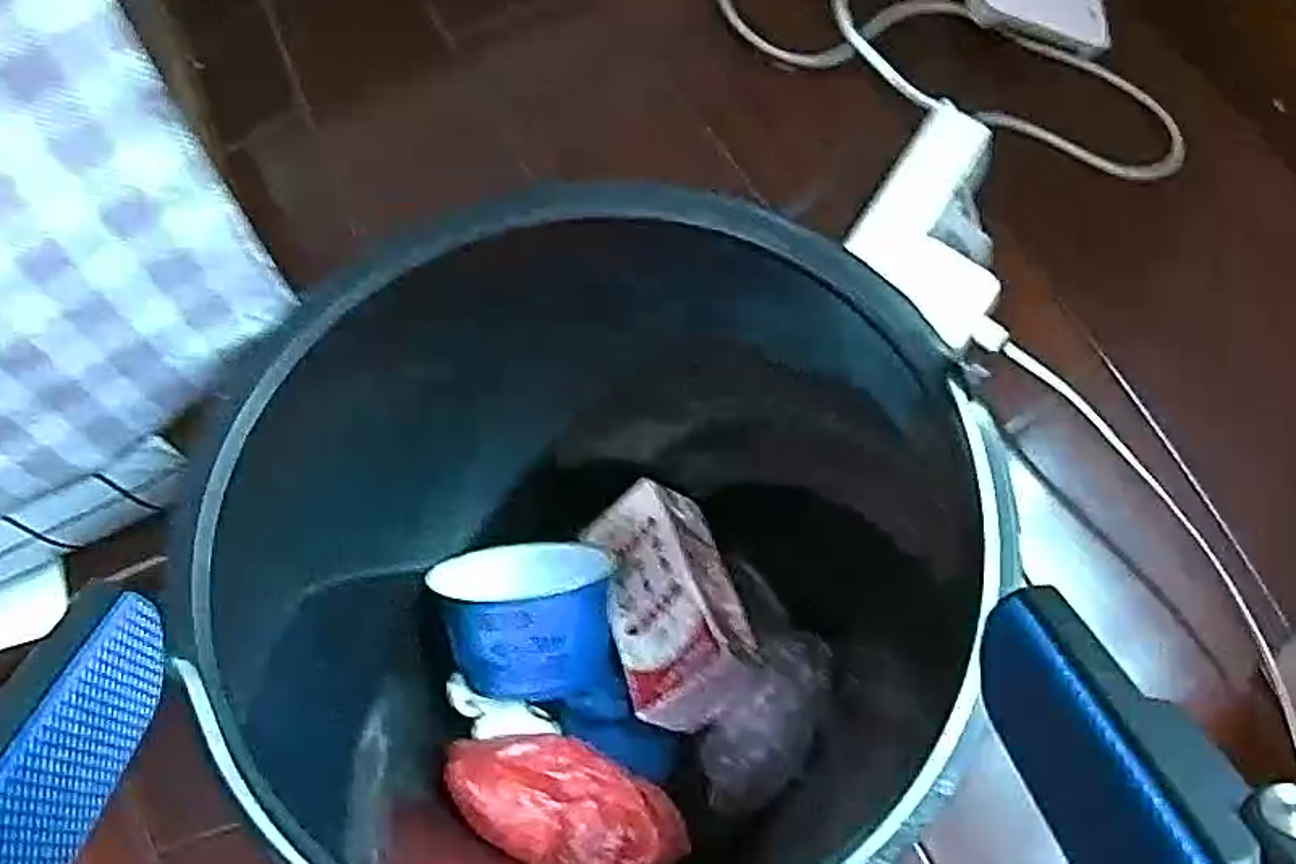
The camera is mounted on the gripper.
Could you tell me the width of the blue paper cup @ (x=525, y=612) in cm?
~6.9 cm
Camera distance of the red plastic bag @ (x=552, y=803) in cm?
~34.8 cm
